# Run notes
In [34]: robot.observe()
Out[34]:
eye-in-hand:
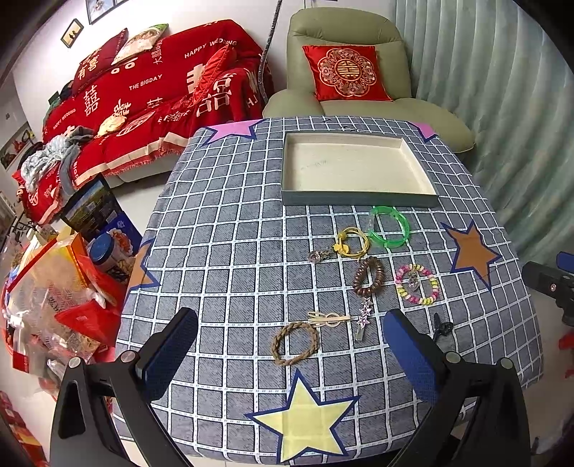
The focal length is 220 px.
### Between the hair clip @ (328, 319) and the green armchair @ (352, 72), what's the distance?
1156mm

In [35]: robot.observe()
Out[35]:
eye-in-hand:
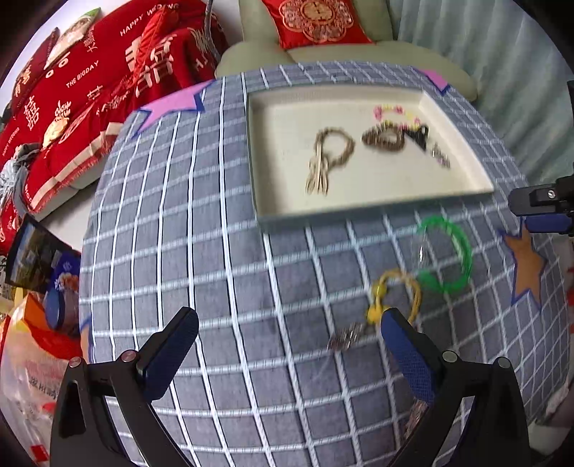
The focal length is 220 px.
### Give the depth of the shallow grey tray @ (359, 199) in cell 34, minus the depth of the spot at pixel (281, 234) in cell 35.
148mm

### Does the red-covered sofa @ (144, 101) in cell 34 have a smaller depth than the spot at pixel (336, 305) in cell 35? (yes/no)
no

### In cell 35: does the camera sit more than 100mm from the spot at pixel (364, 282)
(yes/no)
yes

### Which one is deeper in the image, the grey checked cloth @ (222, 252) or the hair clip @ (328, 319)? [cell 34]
the grey checked cloth

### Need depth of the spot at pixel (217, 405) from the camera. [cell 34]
207mm

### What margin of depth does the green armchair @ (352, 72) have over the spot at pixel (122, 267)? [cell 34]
359mm

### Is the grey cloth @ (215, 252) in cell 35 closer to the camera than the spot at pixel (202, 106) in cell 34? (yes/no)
yes

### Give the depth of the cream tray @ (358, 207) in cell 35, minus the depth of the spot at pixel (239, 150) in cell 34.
-309mm

